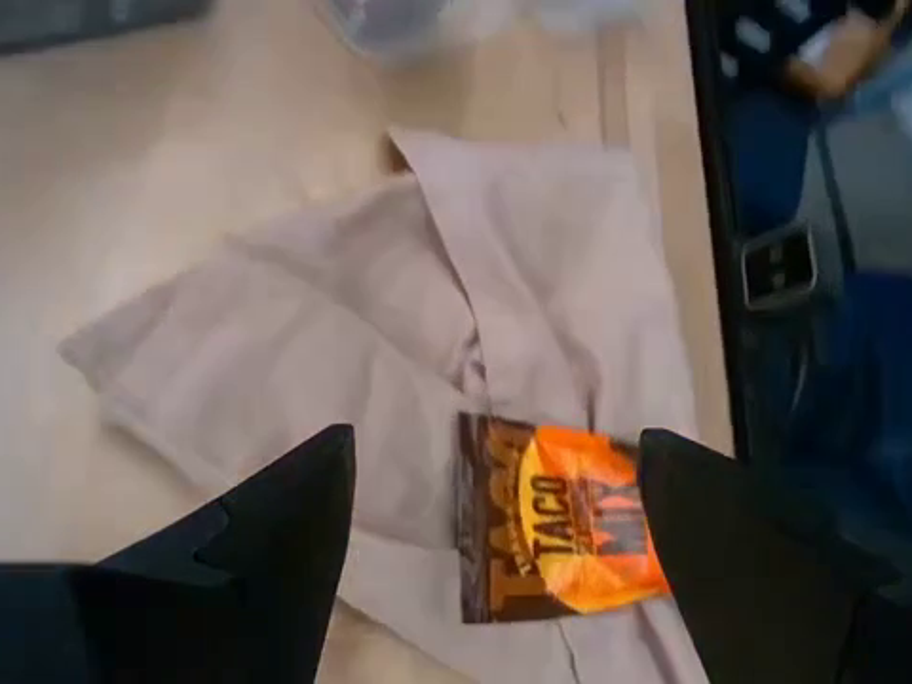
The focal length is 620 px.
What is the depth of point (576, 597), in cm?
24.9
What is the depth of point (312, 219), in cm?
26.8
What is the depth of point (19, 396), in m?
0.204
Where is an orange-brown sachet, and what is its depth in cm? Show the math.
Location: (561, 542)
Edges: (550, 426), (566, 616)
Apparent span = √((566 - 550)² + (616 - 426)²) = 191 px
Physical span ≈ 7.7 cm
Distance from the camera = focal length · physical span / apparent span = 620 · 7.7 / 191 = 25.0 cm
